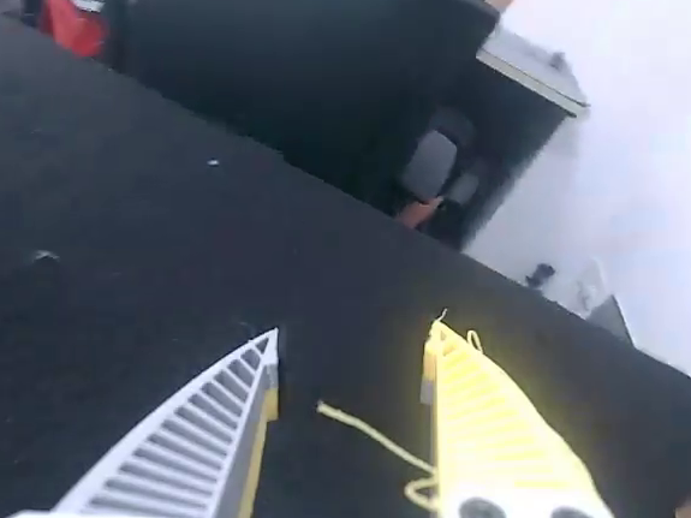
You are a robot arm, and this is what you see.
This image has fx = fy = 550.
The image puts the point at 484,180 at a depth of 210.6 cm.
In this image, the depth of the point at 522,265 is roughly 215.9 cm.
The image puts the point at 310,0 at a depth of 57.0 cm.
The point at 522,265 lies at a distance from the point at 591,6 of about 92.9 cm.
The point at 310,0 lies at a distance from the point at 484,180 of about 164.0 cm.
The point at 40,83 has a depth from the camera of 39.5 cm.
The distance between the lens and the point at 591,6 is 179.8 cm.
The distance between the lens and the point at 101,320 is 26.3 cm.
